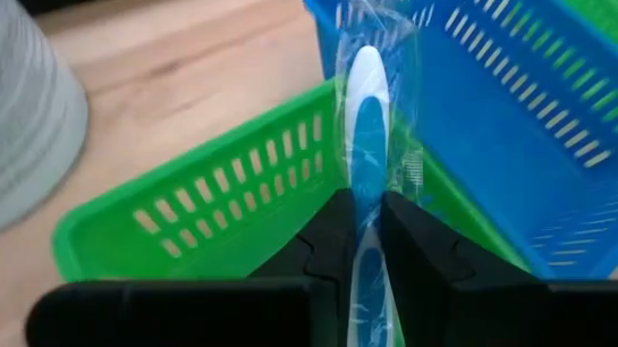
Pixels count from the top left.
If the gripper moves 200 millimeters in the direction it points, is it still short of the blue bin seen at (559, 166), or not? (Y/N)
N.

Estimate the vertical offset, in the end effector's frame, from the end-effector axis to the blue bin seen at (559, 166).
In the gripper's frame, the vertical correction needed to align with the blue bin seen at (559, 166) is 22 millimeters down.

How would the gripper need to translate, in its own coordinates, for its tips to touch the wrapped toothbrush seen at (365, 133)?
It needs 1 millimeter left, 22 millimeters up and 6 millimeters forward.

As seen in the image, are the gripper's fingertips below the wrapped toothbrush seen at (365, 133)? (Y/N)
Y.

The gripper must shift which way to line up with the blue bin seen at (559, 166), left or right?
I'm going with right.

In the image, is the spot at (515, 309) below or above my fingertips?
In the image, the spot at (515, 309) is below the fingertips.

